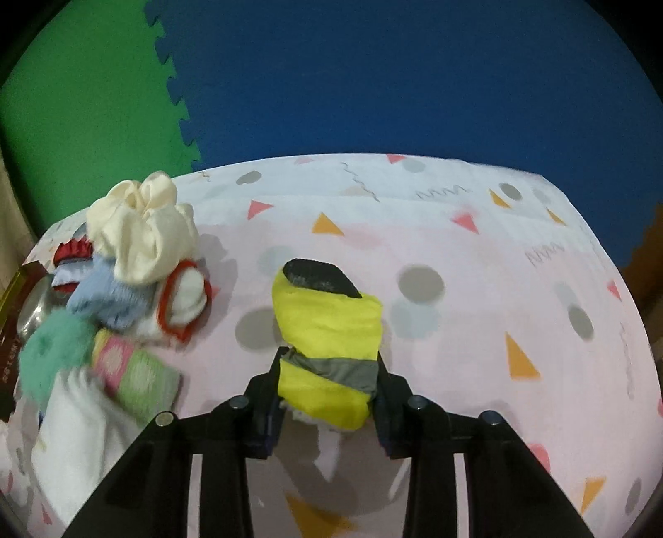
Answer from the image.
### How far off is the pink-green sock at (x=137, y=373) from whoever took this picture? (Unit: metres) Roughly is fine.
0.10m

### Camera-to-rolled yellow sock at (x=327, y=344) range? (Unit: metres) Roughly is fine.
0.09m

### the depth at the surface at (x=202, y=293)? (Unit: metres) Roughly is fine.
0.14m

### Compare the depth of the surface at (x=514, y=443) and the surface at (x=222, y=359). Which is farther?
The surface at (x=222, y=359)

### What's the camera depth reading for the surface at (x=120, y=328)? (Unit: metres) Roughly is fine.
0.12m

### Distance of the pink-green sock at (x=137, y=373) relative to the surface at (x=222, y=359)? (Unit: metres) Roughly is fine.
0.05m

